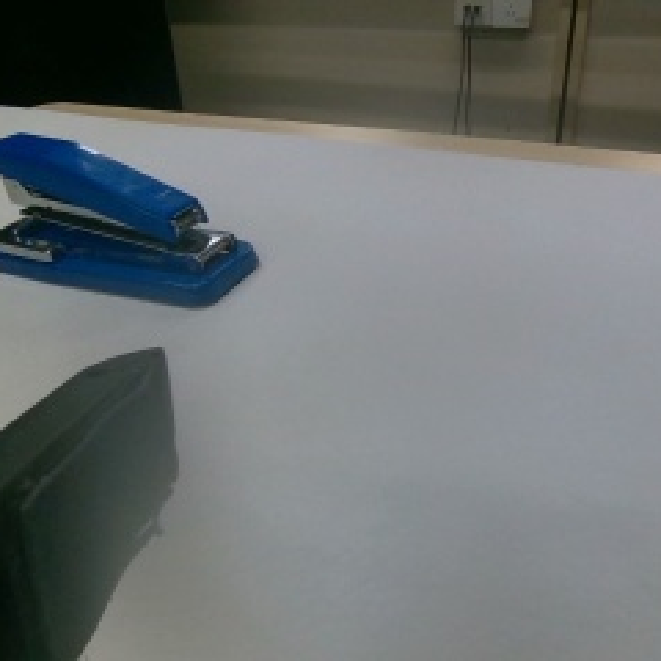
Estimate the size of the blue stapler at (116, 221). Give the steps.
Real size ≈ 12.6 cm
Edges: (13, 203), (252, 246)
Size in pixels = √((252 − 13)² + (246 − 203)²) = 243 px
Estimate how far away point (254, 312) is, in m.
0.261
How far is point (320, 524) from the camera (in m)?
0.170
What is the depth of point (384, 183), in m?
0.376
